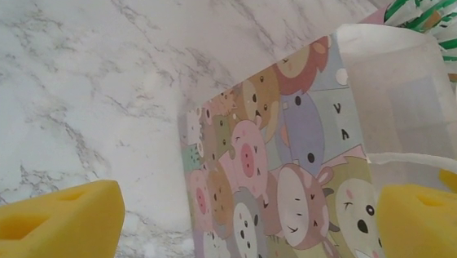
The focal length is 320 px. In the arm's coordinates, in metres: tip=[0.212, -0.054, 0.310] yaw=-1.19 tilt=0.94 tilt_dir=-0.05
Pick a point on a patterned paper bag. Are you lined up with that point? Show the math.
Patterned paper bag: at (282, 197)
Spot straight below the gripper: (115, 200)
Error right in the image ≈ 0.079 m
Error up in the image ≈ 0.003 m
Image right, in the arm's axes = (cos(yaw), sin(yaw)) = (cos(-1.19), sin(-1.19)) = (0.372, -0.928)
Image up, in the arm's axes = (-sin(yaw), cos(yaw)) = (0.928, 0.372)
Move = error right * image right + error up * image up = 0.079 * (0.372, -0.928) + 0.003 * (0.928, 0.372) = (0.032, -0.072) m
New position = tip + move = (0.212, -0.054) + (0.032, -0.072) = (0.244, -0.126) m
Length of the move = sqrt(0.032^2 + (-0.072)^2) = 0.079 m
Lined up (within 0.02 m)? 0.079 >= 0.02, so no
